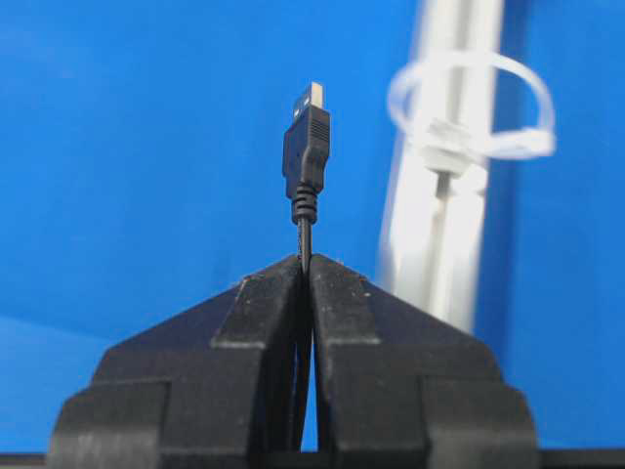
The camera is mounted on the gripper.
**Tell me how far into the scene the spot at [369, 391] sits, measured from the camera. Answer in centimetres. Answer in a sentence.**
The spot at [369, 391] has a depth from the camera of 8.2 cm.

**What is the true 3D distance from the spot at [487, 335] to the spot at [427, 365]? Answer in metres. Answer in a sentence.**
The segment joining the spot at [487, 335] and the spot at [427, 365] has a length of 0.156 m.

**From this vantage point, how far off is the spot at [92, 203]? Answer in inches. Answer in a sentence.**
The distance from the camera to the spot at [92, 203] is 9.6 in.

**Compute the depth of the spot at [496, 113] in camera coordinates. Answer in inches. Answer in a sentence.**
The range from the camera to the spot at [496, 113] is 10.7 in.

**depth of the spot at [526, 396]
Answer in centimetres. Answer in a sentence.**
The spot at [526, 396] sits 22.5 cm from the camera.

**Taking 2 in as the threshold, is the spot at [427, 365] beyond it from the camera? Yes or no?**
Yes.

